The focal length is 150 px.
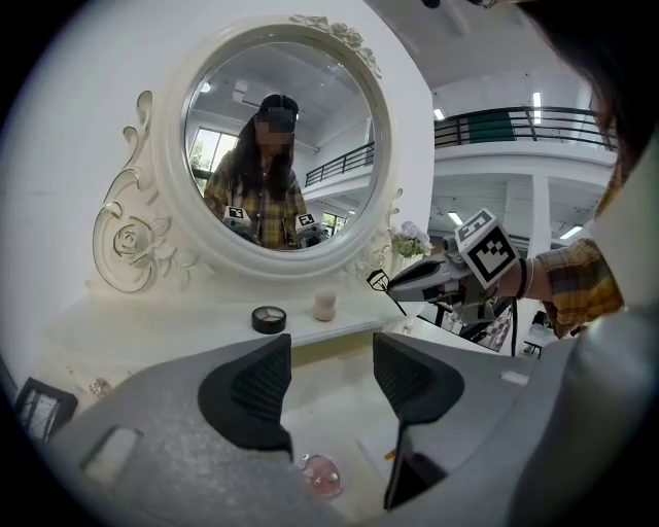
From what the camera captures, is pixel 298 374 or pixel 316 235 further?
pixel 316 235

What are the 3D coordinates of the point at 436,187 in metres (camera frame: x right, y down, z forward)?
(2.236, -1.556, 2.778)

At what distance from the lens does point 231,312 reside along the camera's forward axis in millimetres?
215

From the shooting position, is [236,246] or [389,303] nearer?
[236,246]

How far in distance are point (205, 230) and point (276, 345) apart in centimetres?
20.7

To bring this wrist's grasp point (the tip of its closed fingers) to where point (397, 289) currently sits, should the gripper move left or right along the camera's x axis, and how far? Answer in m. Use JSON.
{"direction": "right", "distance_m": 0.097}

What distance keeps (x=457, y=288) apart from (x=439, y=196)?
4.355 m

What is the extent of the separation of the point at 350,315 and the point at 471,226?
25.1cm

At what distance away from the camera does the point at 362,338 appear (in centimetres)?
36.1

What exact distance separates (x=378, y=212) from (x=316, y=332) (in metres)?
0.317

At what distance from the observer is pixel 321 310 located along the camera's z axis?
0.247 metres

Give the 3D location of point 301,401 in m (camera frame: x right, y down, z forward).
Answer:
(-0.043, 0.203, 0.174)

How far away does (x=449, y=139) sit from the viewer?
2026mm

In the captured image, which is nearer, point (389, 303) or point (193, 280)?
point (193, 280)

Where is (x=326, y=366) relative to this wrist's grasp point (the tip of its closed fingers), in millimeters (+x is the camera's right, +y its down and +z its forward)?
(-16, 144, 144)

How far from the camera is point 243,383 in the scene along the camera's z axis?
4.7 cm

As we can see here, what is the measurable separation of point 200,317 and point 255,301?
10.1cm

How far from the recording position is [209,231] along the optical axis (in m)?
0.189

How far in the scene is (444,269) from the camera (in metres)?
0.200

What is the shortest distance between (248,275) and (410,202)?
540 millimetres

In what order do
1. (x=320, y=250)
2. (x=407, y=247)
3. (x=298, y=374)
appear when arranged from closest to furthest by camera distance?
(x=298, y=374) → (x=320, y=250) → (x=407, y=247)

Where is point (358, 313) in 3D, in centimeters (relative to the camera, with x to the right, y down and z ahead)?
(5.6, 10.9, 30.6)

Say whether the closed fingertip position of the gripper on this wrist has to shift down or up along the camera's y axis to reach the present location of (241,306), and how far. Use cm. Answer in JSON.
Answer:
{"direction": "down", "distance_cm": 2.6}

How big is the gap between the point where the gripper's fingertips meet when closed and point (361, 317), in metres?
0.195

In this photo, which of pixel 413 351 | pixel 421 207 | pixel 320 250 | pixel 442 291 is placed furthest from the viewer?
pixel 421 207

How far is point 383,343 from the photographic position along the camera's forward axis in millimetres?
80

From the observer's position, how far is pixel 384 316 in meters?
0.309
